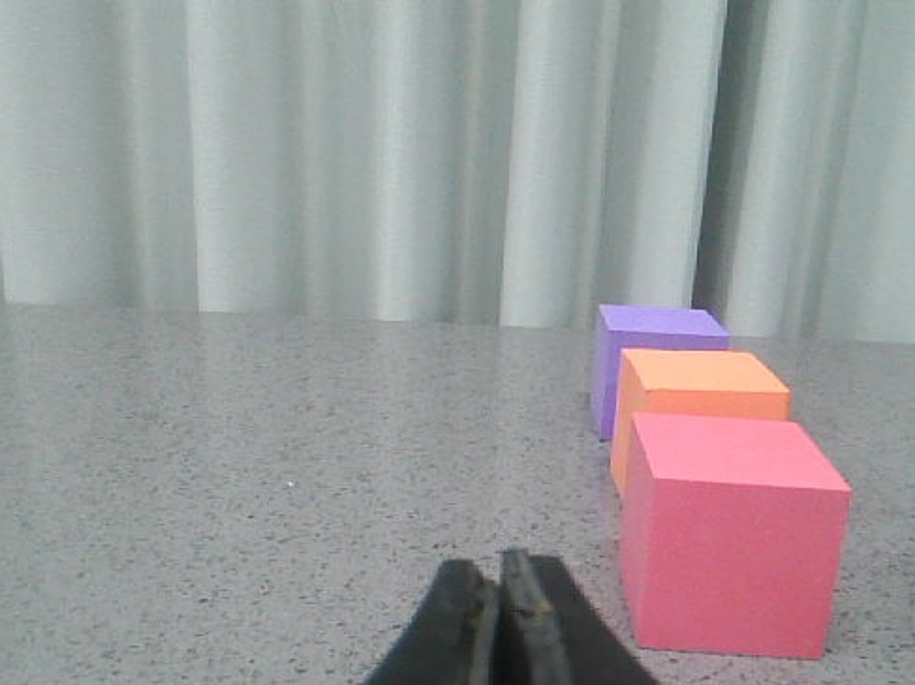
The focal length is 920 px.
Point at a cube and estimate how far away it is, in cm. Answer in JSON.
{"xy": [733, 502], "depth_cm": 28.2}
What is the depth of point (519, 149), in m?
0.674
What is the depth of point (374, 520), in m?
0.380
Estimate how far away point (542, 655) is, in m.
0.092
